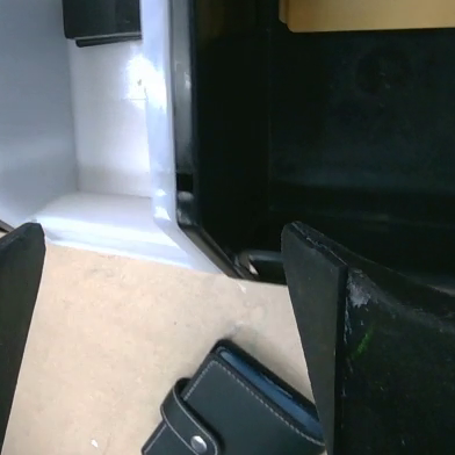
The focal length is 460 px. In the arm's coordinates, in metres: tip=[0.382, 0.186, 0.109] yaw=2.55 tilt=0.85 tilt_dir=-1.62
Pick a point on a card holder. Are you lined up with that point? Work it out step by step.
Card holder: pixel (216, 413)
Going straight down, the gripper lands at: (184, 219)
Error right in the image ≈ -0.014 m (measured parallel to the ground, though from here the point appears right of the landing spot)
Error up in the image ≈ -0.126 m
Image right, in the arm's axes = (cos(yaw), sin(yaw)) = (cos(2.55), sin(2.55)) = (-0.830, 0.558)
Image up, in the arm's axes = (-sin(yaw), cos(yaw)) = (-0.558, -0.830)
Move = error right · image right + error up · image up = -0.014 · (-0.830, 0.558) + (-0.126) · (-0.558, -0.830) = (0.082, 0.097) m
Target = tip + move = (0.382, 0.186) + (0.082, 0.097) = (0.464, 0.283) m
Length of the move = √(0.082² + 0.097²) = 0.127 m
Lined up (within 0.02 m)? 0.127 ≥ 0.02, so no
